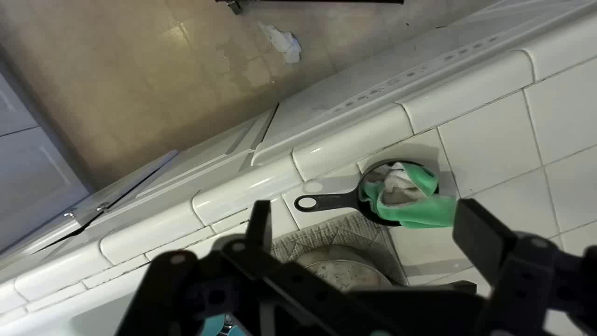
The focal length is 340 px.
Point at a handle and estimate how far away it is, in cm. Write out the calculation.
Position in the image: (328, 201)
Endpoints: (294, 203), (356, 200)
Apparent size = sqrt((356 - 294)**2 + (203 - 200)**2) = 62 px
Physical size ~ 8.6 cm
Depth = focal length * physical size / apparent size = 340 * 8.6 / 62 = 47.2 cm
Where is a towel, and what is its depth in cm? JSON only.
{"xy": [399, 187], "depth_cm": 46.4}
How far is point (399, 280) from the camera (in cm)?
50.9
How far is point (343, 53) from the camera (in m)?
1.293
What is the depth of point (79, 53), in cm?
133.2
